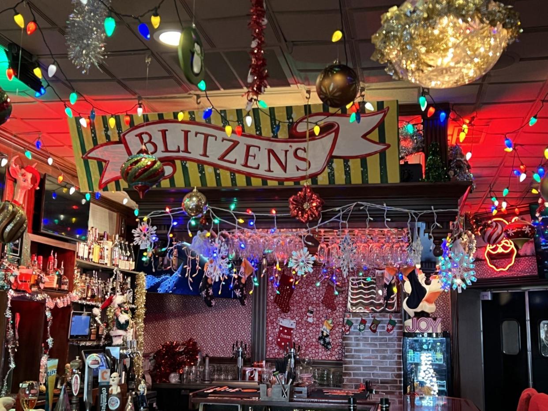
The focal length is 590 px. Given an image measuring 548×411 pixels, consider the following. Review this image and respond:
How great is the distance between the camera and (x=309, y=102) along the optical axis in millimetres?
5367

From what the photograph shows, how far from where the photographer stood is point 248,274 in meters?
6.03

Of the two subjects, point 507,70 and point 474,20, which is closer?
point 474,20

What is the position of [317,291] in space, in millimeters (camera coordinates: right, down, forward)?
(685, 1345, 9156)

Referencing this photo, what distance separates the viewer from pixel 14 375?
5.73 metres

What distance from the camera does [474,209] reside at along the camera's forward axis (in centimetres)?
928

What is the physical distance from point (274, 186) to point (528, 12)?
94.1 inches

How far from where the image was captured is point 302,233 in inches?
212

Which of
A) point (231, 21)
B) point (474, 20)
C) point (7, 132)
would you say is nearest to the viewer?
point (474, 20)

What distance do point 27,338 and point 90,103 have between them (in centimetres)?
245

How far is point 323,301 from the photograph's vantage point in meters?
9.05

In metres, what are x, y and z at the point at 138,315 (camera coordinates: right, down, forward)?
(-1.89, 1.53, 8.21)

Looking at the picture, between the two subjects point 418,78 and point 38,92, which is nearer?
point 418,78

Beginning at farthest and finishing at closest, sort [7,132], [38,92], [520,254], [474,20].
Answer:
1. [520,254]
2. [7,132]
3. [38,92]
4. [474,20]

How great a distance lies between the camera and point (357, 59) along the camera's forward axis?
4402 mm

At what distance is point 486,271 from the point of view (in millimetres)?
9555

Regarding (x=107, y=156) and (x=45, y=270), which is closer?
(x=107, y=156)

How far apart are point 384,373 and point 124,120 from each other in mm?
5550

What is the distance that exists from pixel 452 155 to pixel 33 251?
4.65m

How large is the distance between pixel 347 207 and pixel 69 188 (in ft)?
11.1

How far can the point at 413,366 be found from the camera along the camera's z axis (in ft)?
27.6

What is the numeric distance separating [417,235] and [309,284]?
165 inches

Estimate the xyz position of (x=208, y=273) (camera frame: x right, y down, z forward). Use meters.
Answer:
(-0.62, 0.64, 5.55)
